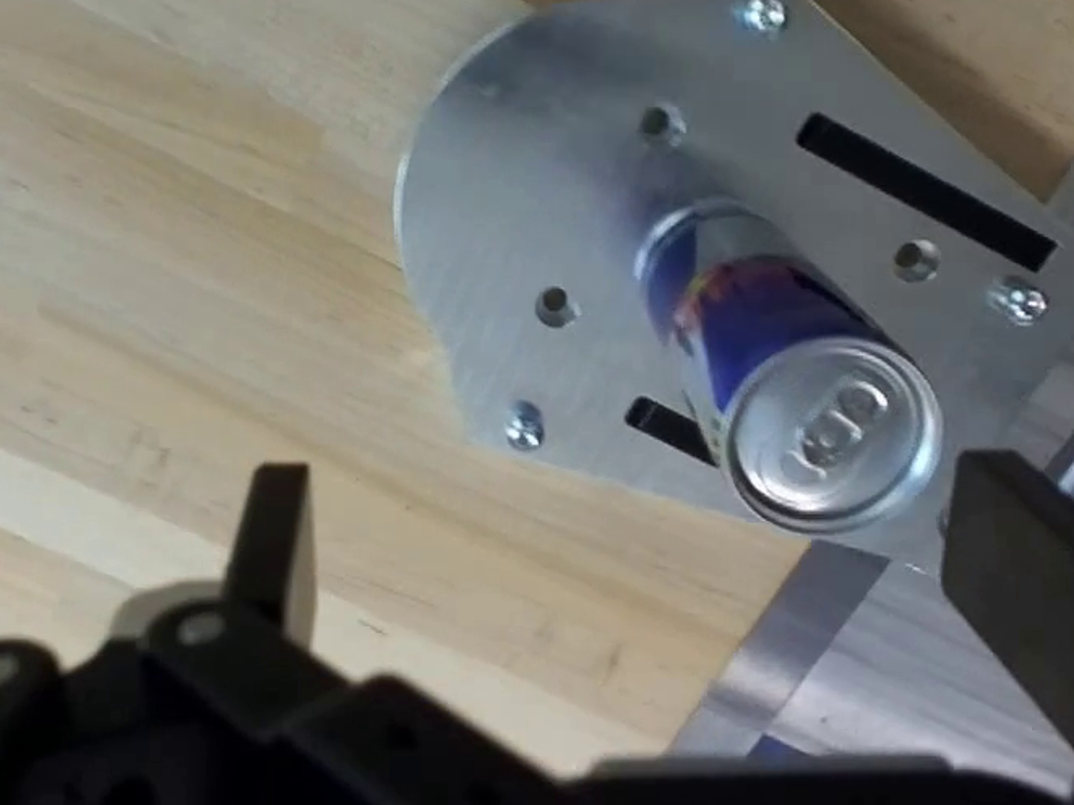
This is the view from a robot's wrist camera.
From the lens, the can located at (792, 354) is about 28.2 cm away.
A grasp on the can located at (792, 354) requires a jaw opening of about 4.8 cm.
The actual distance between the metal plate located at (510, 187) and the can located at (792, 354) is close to 14.2 cm.
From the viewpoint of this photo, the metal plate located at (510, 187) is 39.9 cm away.
